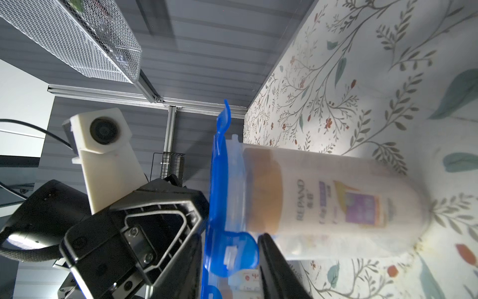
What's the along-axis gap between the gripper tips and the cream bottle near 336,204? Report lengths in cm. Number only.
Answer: 1.7
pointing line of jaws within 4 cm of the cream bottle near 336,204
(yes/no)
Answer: No
